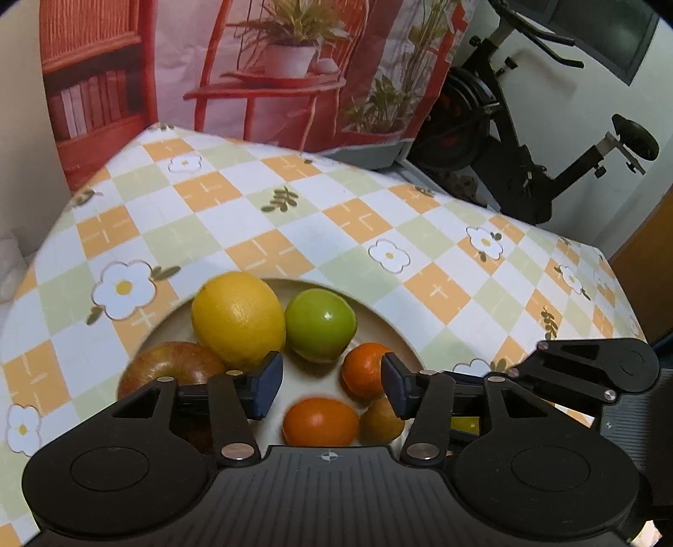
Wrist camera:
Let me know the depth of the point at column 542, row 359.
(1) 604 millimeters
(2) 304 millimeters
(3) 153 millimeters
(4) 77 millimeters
(3)
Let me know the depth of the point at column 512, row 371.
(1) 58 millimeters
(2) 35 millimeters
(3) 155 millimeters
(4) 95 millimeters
(3)
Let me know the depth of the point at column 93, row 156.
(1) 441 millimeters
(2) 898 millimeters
(1)
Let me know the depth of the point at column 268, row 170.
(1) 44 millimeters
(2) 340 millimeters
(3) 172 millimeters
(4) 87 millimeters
(2)
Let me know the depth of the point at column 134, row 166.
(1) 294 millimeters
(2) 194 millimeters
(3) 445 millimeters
(1)
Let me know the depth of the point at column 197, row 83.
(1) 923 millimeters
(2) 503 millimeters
(2)
